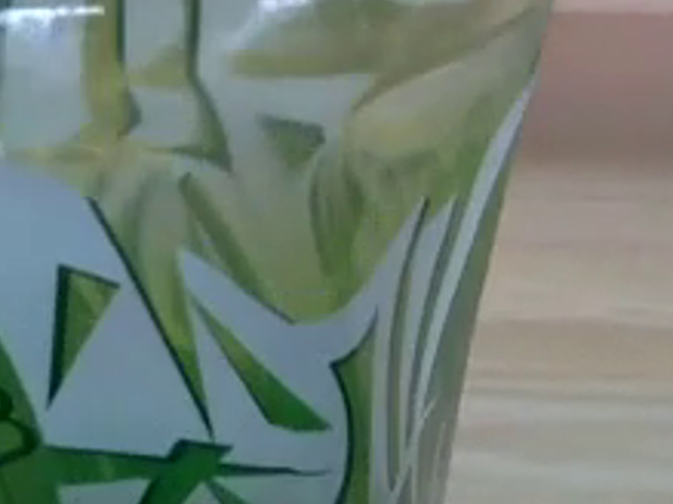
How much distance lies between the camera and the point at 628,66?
0.416 m

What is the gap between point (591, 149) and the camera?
1.203 feet

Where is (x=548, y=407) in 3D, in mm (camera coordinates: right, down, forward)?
(54, 39, 267)

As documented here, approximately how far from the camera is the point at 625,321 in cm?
29.2

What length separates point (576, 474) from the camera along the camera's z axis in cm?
25.0

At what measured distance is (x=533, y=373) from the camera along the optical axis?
0.277m

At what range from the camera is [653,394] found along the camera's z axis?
0.270 meters

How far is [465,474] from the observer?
0.825 feet

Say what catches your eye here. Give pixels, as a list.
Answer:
- green bottle [158,69]

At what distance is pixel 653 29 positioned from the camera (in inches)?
17.56
